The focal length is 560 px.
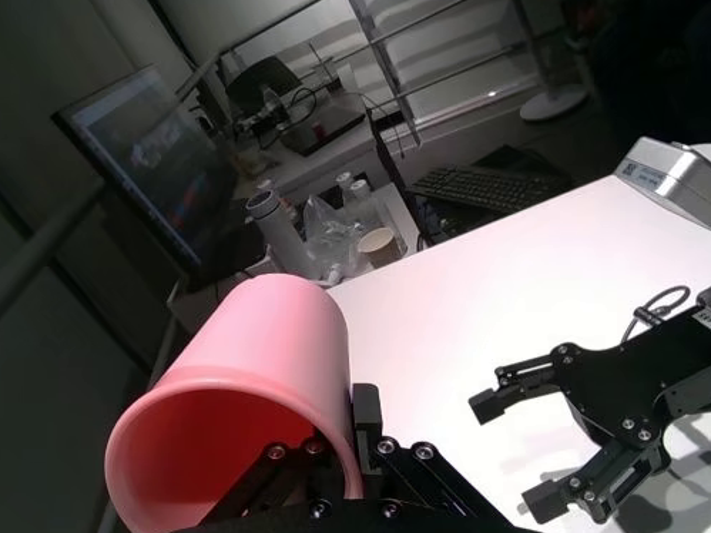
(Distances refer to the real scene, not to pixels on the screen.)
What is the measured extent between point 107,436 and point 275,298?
118.2 cm

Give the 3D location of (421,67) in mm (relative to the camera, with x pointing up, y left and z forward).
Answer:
(1123, -369, 3136)

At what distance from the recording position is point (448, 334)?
61.9cm

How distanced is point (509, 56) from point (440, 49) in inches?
14.50

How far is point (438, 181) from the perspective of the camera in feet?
4.48

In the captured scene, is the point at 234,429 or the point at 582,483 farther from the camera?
the point at 582,483

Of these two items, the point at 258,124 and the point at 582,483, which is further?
the point at 258,124

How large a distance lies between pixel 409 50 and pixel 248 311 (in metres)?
3.17

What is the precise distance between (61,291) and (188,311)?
0.31 meters

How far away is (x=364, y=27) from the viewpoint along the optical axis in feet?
9.92

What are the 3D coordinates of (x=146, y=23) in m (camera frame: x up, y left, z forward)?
(1.295, 1.115, 2.842)

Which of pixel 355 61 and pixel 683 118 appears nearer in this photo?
pixel 683 118

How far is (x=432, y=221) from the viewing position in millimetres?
1360

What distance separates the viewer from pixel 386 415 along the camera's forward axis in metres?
0.57

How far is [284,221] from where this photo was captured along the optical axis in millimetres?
1147

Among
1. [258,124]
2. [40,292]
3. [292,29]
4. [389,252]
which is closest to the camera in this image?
[389,252]

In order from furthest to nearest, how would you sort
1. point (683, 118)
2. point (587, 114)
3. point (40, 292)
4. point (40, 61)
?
point (587, 114) > point (683, 118) > point (40, 61) > point (40, 292)

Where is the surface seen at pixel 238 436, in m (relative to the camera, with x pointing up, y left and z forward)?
(-0.058, 0.040, 0.191)

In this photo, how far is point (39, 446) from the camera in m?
0.99

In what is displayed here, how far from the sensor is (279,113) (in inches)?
81.54

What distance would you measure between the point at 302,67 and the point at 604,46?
1839 mm

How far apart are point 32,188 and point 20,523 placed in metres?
0.79

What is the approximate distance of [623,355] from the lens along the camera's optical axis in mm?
337
